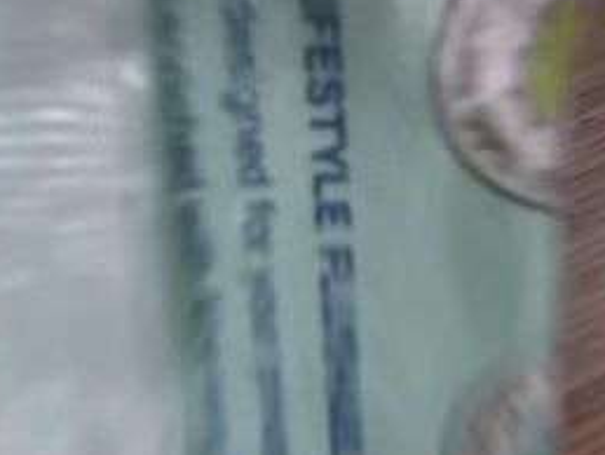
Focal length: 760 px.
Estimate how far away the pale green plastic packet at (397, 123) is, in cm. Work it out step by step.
Actual size ≈ 8.1 cm
Edge pixels: (165, 123), (563, 123)
Size in the image = 563 - 165 = 398 px
Distance from the camera = focal length · actual size / size in the image = 760 · 8.1 / 398 = 15.5 cm
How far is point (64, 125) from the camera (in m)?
0.143
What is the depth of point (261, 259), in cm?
15.1
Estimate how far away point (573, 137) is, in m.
0.155
